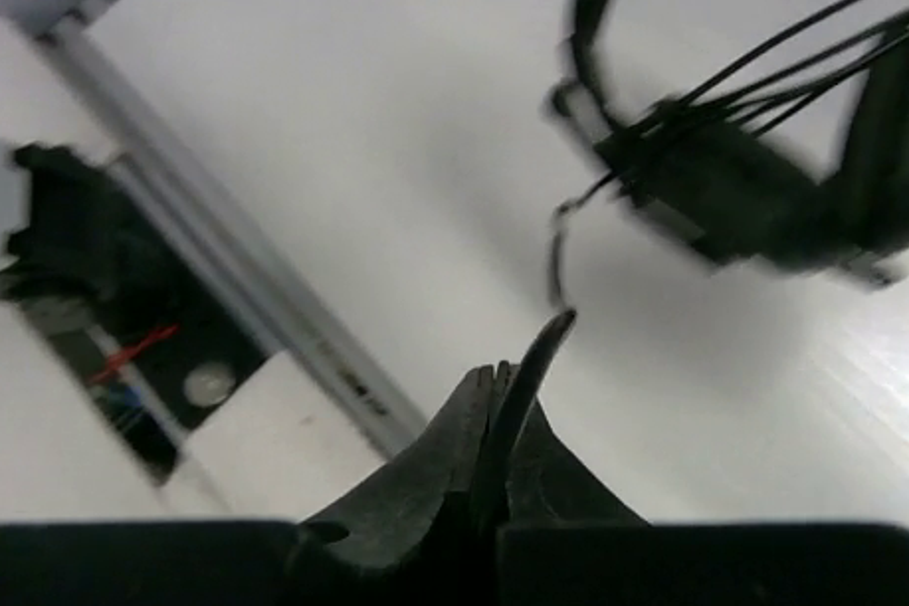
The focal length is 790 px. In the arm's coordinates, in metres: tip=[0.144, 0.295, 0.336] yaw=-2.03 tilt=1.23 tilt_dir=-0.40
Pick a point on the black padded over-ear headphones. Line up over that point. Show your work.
Black padded over-ear headphones: pixel (700, 171)
Where the gripper would land: (608, 502)
Offset right in the image ≈ 0.053 m
Offset up in the image ≈ 0.112 m
Image right, in the arm's axes = (cos(yaw), sin(yaw)) = (cos(-2.03), sin(-2.03)) = (-0.443, -0.896)
Image up, in the arm's axes = (-sin(yaw), cos(yaw)) = (0.896, -0.443)
Move = offset right × image right + offset up × image up = 0.053 × (-0.443, -0.896) + 0.112 × (0.896, -0.443) = (0.077, -0.097) m
Target = tip + move = (0.144, 0.295) + (0.077, -0.097) = (0.221, 0.198) m
Distance to move = √(0.077² + (-0.097)²) = 0.124 m
Lined up before the move (within 0.02 m)? 0.124 ≥ 0.02, so no
